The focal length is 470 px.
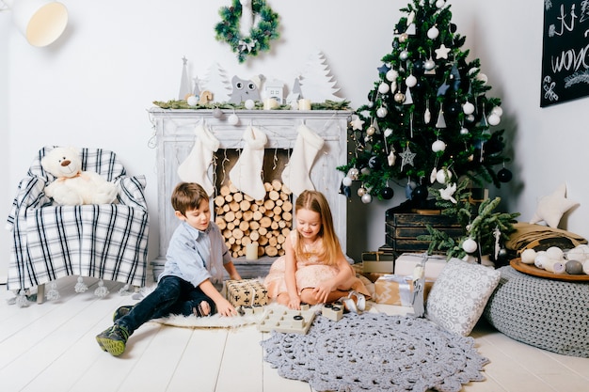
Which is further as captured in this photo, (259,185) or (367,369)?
(259,185)

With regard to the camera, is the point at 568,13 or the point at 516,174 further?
the point at 516,174

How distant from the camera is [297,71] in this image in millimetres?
3604

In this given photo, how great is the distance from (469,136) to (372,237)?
3.88 ft

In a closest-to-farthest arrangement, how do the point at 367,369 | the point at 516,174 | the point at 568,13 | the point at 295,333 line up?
the point at 367,369 < the point at 295,333 < the point at 568,13 < the point at 516,174

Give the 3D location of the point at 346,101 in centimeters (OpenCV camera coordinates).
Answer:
(37, -66, 327)

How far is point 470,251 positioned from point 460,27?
2.06m

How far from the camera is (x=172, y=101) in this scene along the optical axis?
317 cm

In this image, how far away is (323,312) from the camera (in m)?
2.34

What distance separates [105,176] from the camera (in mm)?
3189

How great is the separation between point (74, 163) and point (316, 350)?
2023 millimetres

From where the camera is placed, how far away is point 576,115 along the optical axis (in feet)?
8.44

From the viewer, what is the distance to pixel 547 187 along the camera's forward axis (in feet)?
9.43

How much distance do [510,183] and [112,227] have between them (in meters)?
2.70

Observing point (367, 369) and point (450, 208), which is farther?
point (450, 208)

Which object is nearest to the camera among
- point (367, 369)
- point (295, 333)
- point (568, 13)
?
point (367, 369)

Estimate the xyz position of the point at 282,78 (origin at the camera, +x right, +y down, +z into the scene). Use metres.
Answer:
(-0.09, -0.91, 3.61)

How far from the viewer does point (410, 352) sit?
1890 millimetres

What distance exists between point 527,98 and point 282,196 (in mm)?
1770

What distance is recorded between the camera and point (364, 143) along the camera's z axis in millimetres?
3305

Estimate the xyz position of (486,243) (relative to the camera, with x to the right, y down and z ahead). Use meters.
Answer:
(1.10, 0.27, 2.66)

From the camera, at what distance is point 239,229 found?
130 inches

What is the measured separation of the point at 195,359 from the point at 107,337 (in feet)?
1.20
